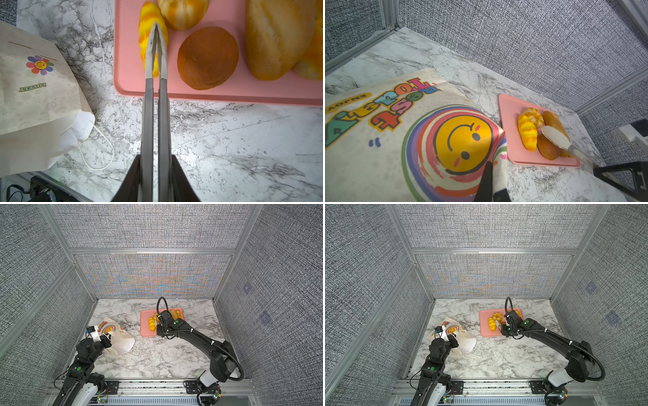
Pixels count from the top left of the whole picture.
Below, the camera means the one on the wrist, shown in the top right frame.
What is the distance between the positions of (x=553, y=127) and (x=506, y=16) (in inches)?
19.04

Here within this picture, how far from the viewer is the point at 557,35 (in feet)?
1.70

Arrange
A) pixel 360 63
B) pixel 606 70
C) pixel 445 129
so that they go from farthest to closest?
pixel 606 70 > pixel 360 63 > pixel 445 129

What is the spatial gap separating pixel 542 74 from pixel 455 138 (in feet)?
2.18

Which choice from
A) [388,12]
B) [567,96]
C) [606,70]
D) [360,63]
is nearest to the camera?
[360,63]

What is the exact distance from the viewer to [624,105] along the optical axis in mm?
663

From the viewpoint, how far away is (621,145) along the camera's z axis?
0.62m

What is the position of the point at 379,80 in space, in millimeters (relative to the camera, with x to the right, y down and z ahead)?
(-290, -55, 290)

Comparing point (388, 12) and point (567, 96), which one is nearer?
point (388, 12)

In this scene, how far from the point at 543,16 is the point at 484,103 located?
0.42 meters

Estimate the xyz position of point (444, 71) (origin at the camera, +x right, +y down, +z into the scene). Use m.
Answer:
(-0.176, -0.114, 0.421)

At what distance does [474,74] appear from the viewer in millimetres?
503

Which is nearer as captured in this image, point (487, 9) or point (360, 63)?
point (360, 63)

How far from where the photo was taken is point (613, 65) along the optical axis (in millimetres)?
613

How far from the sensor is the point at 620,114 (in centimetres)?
66.2

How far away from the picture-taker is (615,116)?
682 millimetres

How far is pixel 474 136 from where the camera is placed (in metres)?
0.12

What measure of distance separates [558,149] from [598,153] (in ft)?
1.46

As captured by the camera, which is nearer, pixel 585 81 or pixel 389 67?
pixel 389 67

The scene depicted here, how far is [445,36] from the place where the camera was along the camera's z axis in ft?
1.70

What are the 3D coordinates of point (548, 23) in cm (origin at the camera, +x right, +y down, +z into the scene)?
(24.7, -32.4, 48.8)

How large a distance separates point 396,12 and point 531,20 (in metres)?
0.55

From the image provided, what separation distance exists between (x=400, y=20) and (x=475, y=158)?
0.64 m
